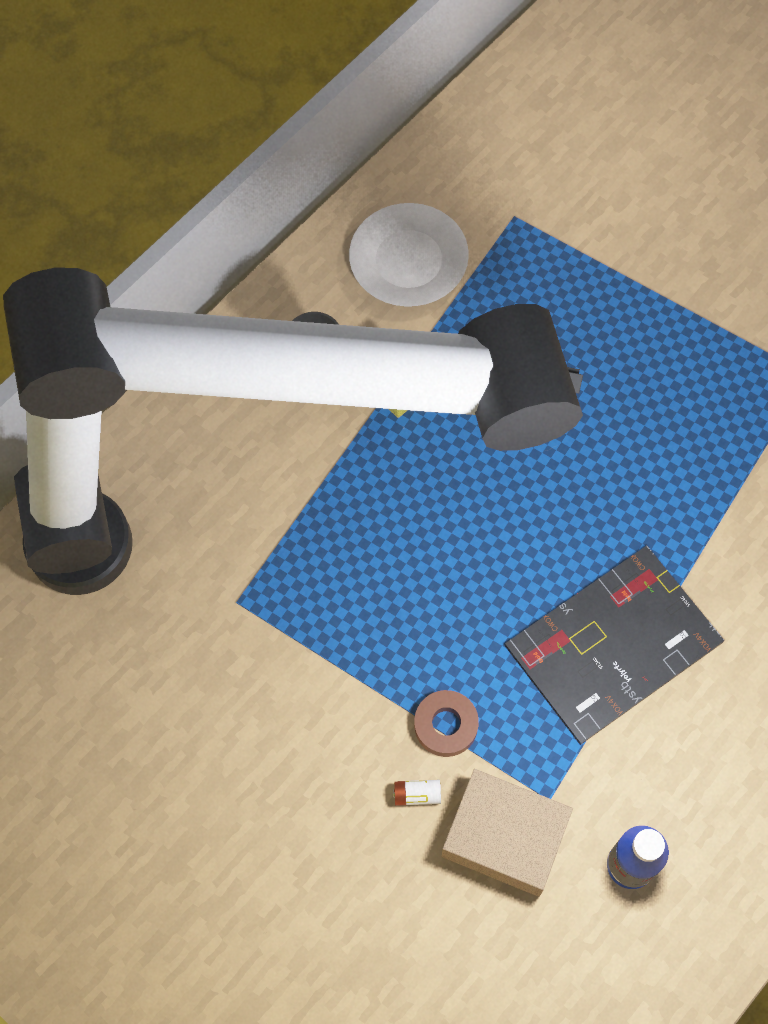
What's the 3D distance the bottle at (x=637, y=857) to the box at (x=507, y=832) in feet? Roughly 0.5 feet.
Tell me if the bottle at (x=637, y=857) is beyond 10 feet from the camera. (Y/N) N
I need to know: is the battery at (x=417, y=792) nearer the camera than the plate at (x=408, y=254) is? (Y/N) Y
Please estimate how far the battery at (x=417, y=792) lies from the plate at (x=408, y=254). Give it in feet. It's about 2.2 feet.
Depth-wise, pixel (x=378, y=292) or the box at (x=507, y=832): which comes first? Closer: the box at (x=507, y=832)
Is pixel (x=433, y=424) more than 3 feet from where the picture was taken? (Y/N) Y
